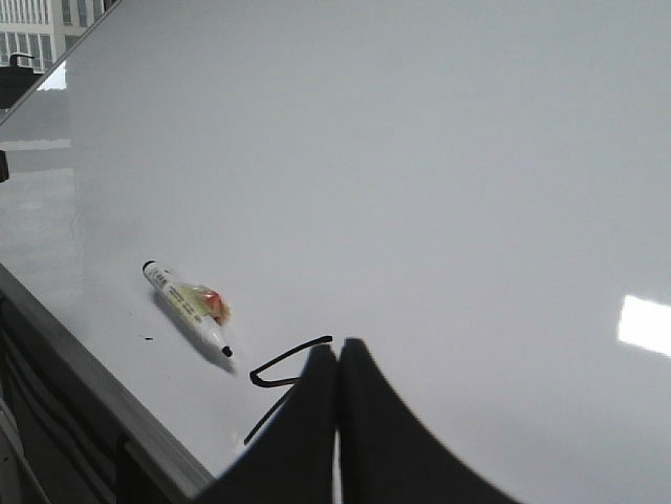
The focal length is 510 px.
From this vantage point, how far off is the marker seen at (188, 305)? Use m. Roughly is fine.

The marker seen at (188, 305) sits about 0.38 metres away.

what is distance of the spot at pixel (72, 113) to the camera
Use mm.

The depth is 694 millimetres.

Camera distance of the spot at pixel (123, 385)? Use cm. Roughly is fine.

The depth is 39 centimetres.

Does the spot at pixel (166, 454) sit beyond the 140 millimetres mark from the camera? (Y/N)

Y.

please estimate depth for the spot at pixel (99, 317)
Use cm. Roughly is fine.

Its depth is about 45 centimetres.

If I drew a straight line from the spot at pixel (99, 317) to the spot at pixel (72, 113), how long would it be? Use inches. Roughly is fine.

I get 15 inches.

